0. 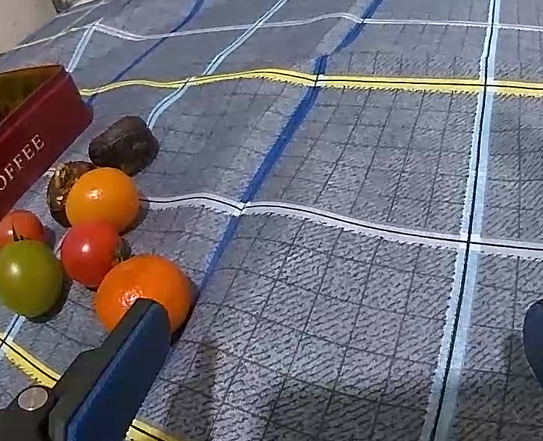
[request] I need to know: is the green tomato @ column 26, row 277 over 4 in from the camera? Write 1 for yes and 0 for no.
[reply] 1
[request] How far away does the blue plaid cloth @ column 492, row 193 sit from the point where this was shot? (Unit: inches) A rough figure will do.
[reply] About 7 in
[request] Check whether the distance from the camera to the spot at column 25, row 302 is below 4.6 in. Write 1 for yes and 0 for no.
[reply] 0
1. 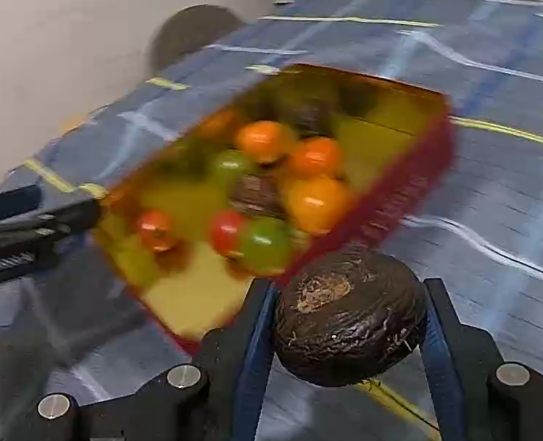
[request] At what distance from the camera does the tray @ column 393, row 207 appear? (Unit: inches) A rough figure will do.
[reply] About 10 in
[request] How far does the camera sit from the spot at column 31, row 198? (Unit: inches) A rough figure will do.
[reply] About 12 in
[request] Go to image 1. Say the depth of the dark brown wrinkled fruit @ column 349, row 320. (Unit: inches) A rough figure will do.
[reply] About 4 in
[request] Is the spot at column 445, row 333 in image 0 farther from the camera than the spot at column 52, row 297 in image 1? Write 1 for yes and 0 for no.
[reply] 0
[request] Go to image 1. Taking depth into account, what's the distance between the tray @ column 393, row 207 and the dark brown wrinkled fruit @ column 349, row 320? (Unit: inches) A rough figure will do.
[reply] About 7 in
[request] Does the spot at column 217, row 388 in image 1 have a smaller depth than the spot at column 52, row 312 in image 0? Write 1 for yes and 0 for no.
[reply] 1
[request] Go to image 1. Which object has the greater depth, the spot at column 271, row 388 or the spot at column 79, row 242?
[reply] The spot at column 79, row 242
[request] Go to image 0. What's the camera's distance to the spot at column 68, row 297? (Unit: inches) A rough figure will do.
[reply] About 8 in
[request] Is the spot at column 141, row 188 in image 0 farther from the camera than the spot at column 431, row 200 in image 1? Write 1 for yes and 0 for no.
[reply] 0
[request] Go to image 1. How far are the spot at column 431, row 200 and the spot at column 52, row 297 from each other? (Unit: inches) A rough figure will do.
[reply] About 12 in
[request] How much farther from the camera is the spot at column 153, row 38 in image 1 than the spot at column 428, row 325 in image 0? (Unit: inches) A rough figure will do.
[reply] 60 in
